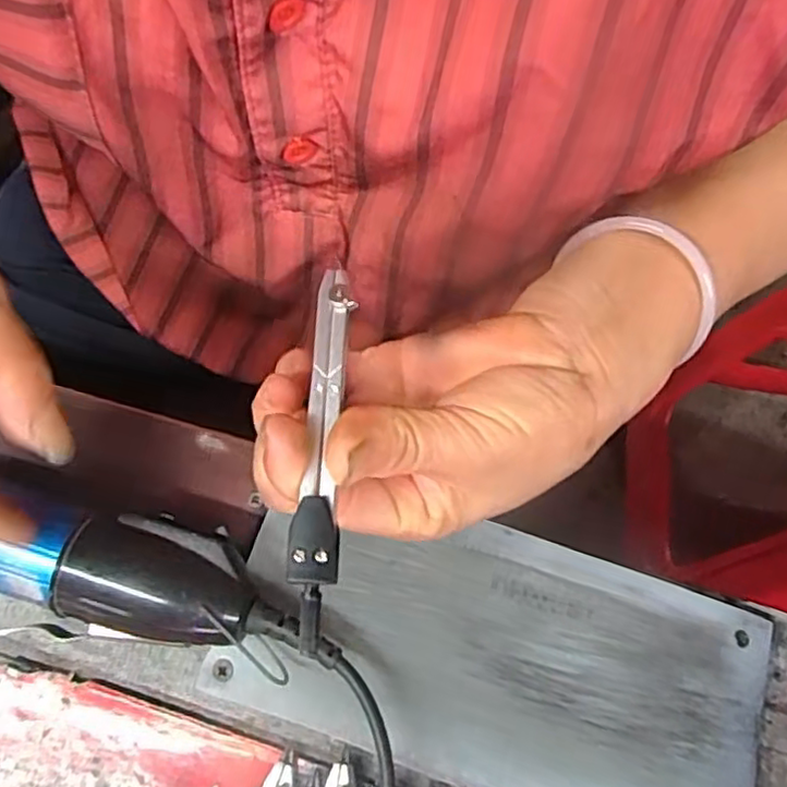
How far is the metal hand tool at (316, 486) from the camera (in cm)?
20.1
